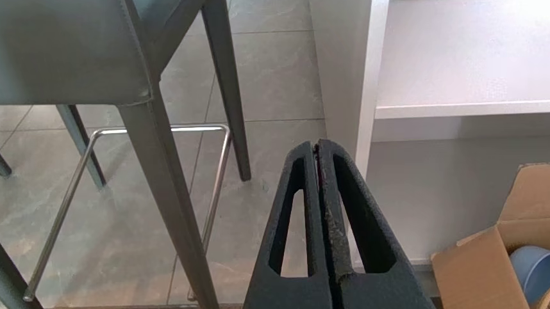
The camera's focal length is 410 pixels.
### how far away is the point at column 283, row 34 from the camera in this shot
Somewhere near 1617 mm.

### how far away is the point at column 47, row 50 from the camera in this shot
Somewhere near 382 mm.

### how far away is the point at column 264, row 173 from the camera in this shot
Somewhere near 1055 mm.

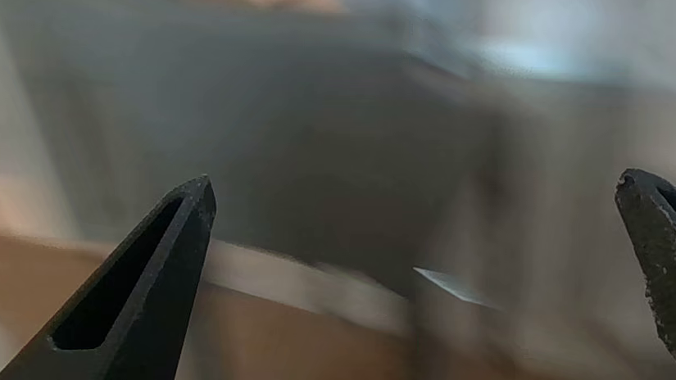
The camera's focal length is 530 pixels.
### how far away is the point at column 278, row 59 from the camera in this shot
Somewhere near 409 mm.

### how far away is the point at column 88, row 28 from the camera in this shot
Somewhere near 489 mm.

### how far away is the point at column 262, row 138 from the camera in this shot
Somewhere near 458 mm.

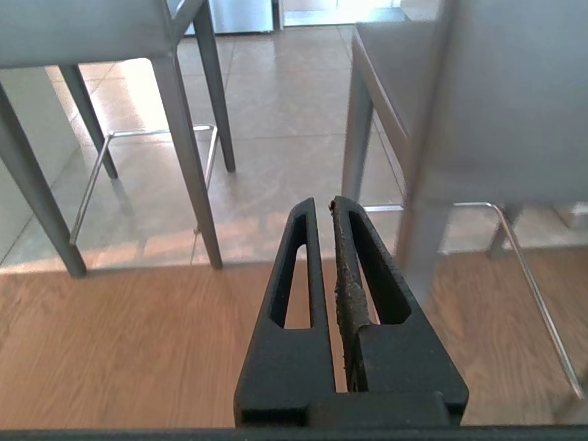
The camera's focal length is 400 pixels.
### how far away is the point at column 281, row 66 from the camera in this shot
Somewhere near 1884 mm.

### how far away is the point at column 162, row 405 from the camera in this shot
Somewhere near 740 mm.

### how far away is the point at column 184, row 210 from the camera in this shot
Somewhere near 1149 mm.

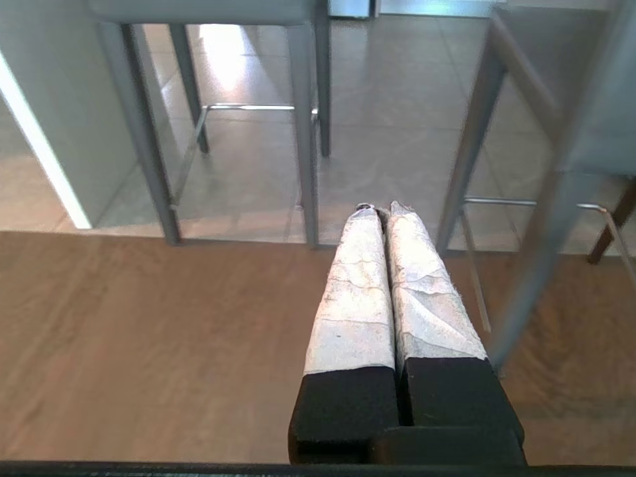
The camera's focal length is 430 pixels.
### how far away is the point at column 42, row 285 from the camera in this shot
Somewhere near 989 mm.

### how far away is the point at column 63, row 450 from the camera in this shot
Somewhere near 739 mm.

### how far away is the point at column 534, row 441 from the camera in this shot
Somewhere near 718 mm.

